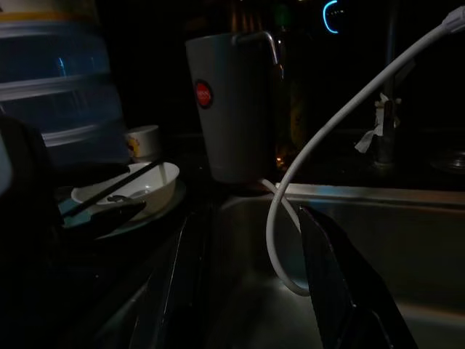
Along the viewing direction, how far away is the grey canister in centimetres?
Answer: approx. 46.5 centimetres
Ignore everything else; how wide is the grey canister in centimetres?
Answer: approx. 12.3 centimetres
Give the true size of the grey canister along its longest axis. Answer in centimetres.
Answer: approx. 24.0 centimetres
